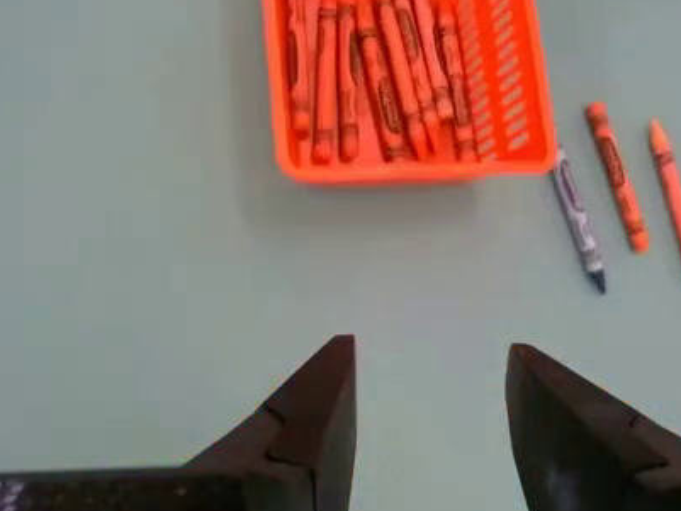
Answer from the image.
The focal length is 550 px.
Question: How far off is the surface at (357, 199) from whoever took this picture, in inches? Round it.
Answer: 10 in

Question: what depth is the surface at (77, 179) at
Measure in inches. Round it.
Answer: 9 in

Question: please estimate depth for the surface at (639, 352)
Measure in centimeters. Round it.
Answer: 27 cm

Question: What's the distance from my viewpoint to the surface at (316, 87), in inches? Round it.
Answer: 10 in

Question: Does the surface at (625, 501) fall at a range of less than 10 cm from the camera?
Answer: yes

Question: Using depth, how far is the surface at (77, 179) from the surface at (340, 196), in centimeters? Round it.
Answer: 11 cm

